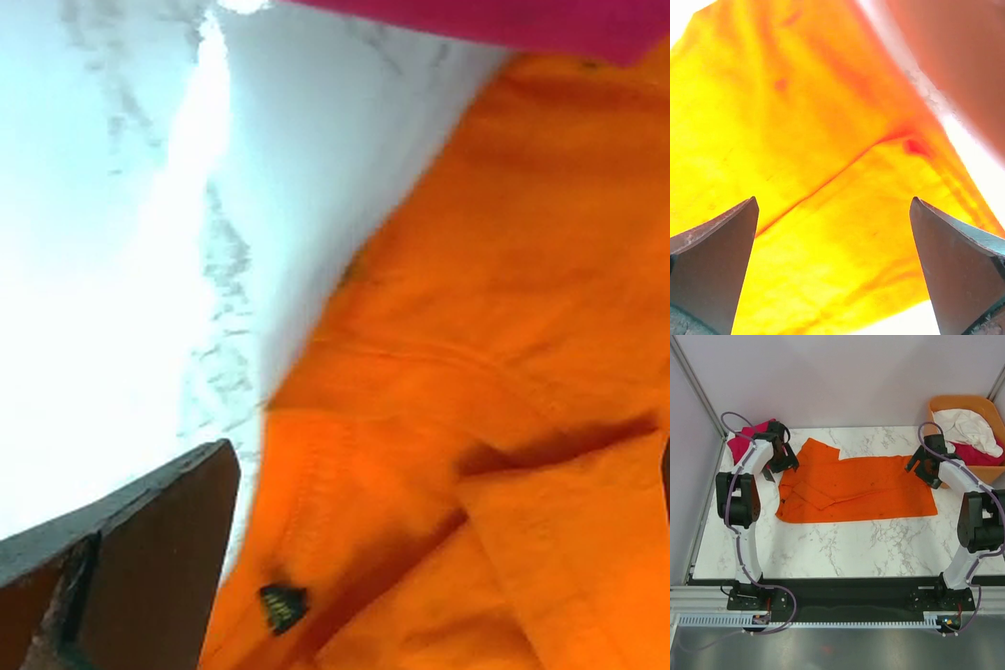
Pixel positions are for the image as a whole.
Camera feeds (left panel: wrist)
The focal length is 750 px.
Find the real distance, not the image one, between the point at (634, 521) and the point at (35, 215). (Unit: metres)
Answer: 0.173 m.
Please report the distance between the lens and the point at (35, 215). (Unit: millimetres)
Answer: 180 mm.
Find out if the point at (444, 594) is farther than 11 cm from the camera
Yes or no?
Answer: Yes.
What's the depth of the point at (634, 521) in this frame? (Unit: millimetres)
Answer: 204 mm.
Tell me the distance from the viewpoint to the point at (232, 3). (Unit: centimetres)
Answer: 15.5 cm.
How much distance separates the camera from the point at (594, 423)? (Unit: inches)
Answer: 7.5 in.
